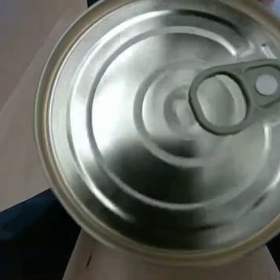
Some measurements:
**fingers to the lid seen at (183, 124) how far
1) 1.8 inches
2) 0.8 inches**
1)

